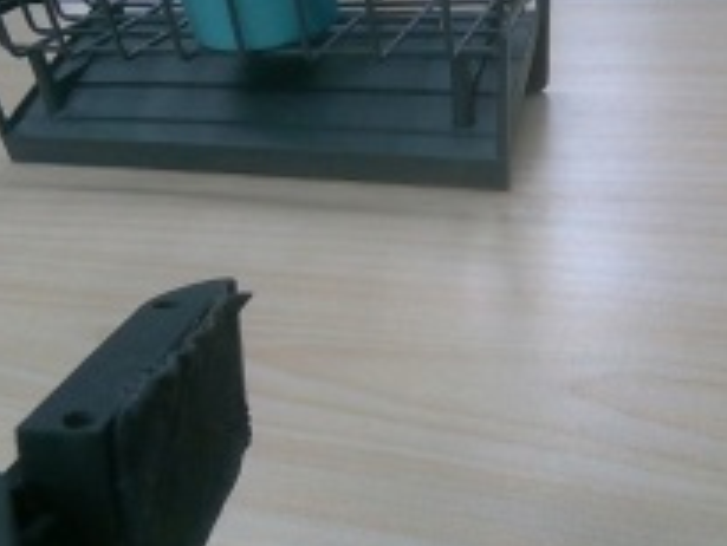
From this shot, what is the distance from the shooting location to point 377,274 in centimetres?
25.2

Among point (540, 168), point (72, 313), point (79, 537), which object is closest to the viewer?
point (79, 537)

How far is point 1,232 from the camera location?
311 mm

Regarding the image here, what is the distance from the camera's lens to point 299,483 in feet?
0.61

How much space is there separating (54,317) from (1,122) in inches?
5.55

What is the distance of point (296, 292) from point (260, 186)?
0.08 meters

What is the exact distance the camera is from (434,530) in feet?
0.55

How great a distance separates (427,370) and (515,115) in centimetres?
13.0

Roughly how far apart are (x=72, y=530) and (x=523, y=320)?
0.17 meters

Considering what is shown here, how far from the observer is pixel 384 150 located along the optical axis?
0.960 ft

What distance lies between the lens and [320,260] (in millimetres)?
264

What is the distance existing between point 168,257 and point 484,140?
0.12m

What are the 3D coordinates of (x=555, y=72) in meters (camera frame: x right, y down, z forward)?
(0.094, -0.098, 0.371)

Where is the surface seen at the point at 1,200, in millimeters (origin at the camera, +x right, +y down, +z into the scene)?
(-149, -30, 334)

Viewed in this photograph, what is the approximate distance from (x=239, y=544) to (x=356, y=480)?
0.03m

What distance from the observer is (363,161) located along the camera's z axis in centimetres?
29.7

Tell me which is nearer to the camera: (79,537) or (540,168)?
(79,537)

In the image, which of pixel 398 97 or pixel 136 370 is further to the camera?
pixel 398 97

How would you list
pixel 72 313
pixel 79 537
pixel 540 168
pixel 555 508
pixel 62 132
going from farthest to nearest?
pixel 62 132 > pixel 540 168 > pixel 72 313 > pixel 555 508 > pixel 79 537

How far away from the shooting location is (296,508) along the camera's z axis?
0.18m

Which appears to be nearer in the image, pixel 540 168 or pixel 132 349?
pixel 132 349

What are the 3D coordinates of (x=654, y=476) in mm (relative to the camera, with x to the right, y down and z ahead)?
(67, 47, 171)

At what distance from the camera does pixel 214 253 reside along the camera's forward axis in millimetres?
278
